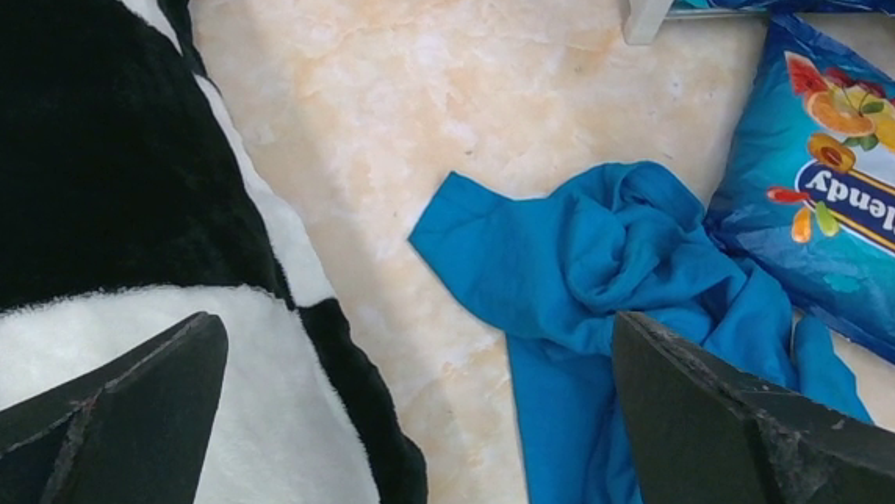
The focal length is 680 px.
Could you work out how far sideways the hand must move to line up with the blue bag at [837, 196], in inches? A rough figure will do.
Right: 9 in.
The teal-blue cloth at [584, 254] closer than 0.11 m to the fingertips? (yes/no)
No.
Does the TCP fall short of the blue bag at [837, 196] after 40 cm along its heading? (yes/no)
No.
